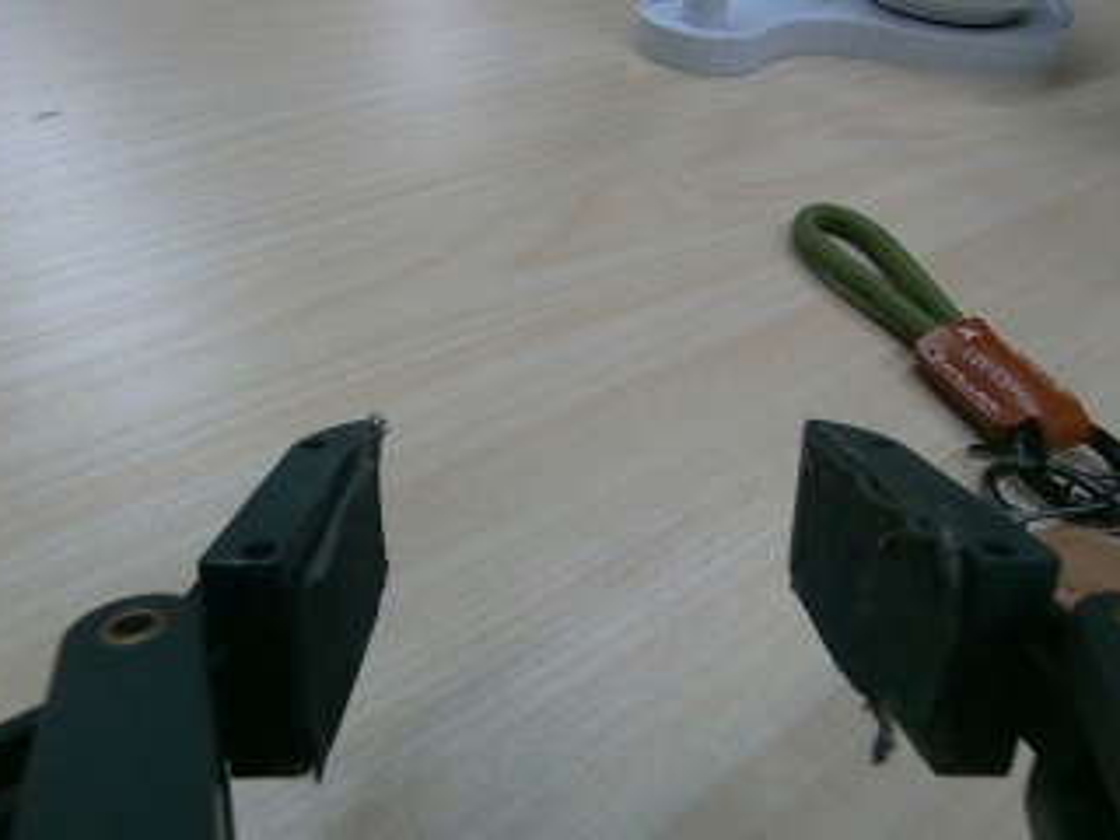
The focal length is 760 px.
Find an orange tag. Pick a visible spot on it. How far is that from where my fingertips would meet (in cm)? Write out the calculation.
Where the fingertips would meet: at (593, 470), depth ~ 11.4 cm
Orange tag: at (995, 376), depth ~ 18.0 cm
Forward = object depth - fingertip depth = 18.0 - 11.4 = 6.6 cm
Right of the fingertips ~ 10.2 cm
Down from the fingertips ~ -1.8 cm
Total distance = sqrt(forward**2 + right**2 + down**2) = sqrt(6.6**2 + 10.2**2 + (-1.8)**2) = 12.3 cm
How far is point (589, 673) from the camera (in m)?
0.132
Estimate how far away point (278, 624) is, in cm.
6.7
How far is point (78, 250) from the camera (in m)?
0.202
